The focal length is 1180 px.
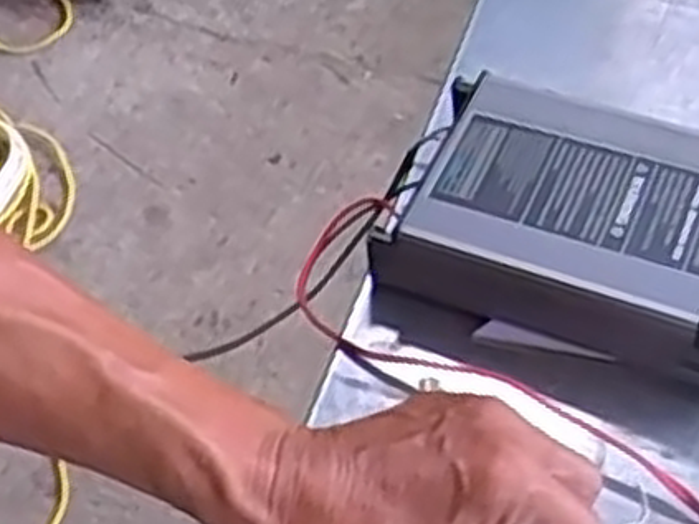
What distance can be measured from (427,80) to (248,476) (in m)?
1.347

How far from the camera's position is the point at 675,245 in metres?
0.501

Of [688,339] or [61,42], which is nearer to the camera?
[688,339]

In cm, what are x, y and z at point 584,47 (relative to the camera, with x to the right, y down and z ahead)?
(13.0, -11.9, 64.5)

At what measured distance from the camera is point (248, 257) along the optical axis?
1.503 metres

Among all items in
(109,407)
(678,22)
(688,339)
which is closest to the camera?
(109,407)

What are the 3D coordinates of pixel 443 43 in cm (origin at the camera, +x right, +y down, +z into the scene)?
(13.9, -32.2, 173.4)

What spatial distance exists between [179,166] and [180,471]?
1241 mm

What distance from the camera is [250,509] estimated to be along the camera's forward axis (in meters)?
0.398

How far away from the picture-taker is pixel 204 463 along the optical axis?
0.396m

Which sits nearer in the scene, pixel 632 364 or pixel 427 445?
pixel 427 445

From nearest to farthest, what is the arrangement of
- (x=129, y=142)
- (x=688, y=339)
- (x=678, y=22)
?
(x=688, y=339)
(x=678, y=22)
(x=129, y=142)

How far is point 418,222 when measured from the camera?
528mm

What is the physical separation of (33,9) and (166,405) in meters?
1.530

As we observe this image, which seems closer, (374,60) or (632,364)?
(632,364)

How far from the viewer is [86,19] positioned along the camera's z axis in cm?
176.0

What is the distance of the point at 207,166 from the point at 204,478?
124.1cm

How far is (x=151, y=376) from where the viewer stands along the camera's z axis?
39.7cm

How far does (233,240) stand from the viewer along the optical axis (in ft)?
5.023

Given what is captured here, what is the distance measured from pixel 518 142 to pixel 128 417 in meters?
0.243

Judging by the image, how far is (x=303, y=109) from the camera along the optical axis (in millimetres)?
1724

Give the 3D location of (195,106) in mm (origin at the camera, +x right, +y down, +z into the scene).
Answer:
(-214, -218, 1674)

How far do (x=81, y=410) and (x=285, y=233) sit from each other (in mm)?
1108
